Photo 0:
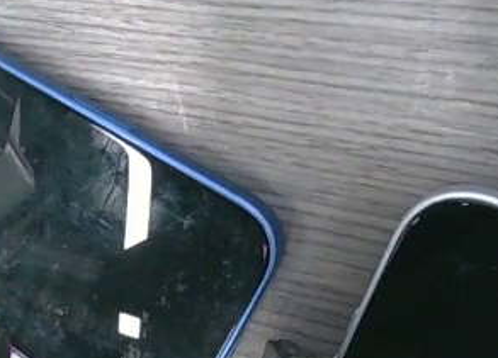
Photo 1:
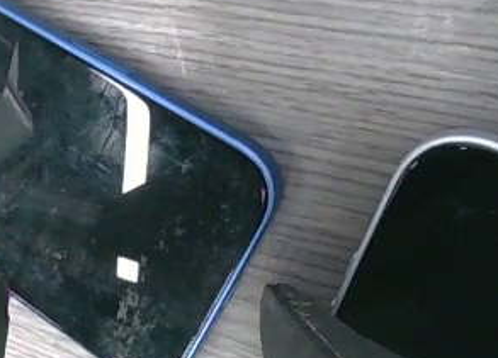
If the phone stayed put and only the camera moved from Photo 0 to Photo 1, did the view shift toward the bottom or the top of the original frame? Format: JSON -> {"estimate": "the bottom"}
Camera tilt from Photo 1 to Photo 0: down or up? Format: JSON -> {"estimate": "up"}
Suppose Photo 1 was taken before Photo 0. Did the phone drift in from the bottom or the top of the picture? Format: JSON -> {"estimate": "the top"}
